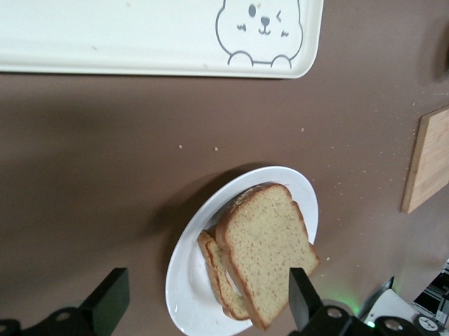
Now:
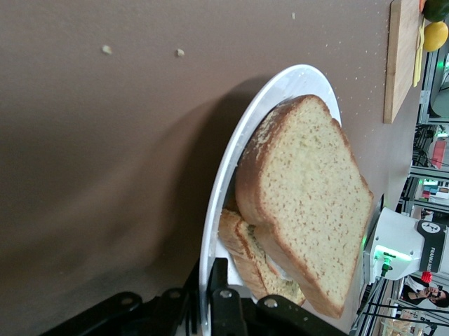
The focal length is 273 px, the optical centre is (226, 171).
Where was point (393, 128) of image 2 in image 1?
[417, 218]
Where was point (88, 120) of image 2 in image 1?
[164, 174]
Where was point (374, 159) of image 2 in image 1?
[382, 240]
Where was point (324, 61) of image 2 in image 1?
[327, 158]
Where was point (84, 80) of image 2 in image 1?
[168, 158]
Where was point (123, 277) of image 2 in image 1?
[155, 249]
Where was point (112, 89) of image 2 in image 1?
[178, 163]
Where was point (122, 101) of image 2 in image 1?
[181, 168]
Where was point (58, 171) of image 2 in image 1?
[146, 192]
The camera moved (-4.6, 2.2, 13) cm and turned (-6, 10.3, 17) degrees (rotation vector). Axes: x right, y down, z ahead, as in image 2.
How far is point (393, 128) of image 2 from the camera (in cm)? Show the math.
Match in image 1: (417, 218)
Lens distortion: small
Corrected for the turn = (417, 218) rotated by (6, -10.3, -17) degrees = (352, 141)
Disparity in x = 352 − 393 = -41 px
Pixels from centre = 352 − 226 = 126 px
Depth = (focal length × move right − pixels from centre × move ahead) ÷ disparity = (273 × (-4.6) − 126 × 13) ÷ (-41) = (-1255.8 − 1638) ÷ (-41) = -2893.8 ÷ (-41) = 70.6 cm
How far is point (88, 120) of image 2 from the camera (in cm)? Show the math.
Match in image 1: (164, 174)
Lens distortion: small
Corrected for the turn = (164, 174) rotated by (6, -10.3, -17) degrees = (110, 172)
Disparity in y = 172 − 120 = 52 px
Pixels from centre = 172 − 171 = 1 px
Depth = (focal length × move down − pixels from centre × move ahead) ÷ disparity = (273 × 2.2 − 1 × 13) ÷ 52 = (600.6 − 13) ÷ 52 = 587.6 ÷ 52 = 11.3 cm
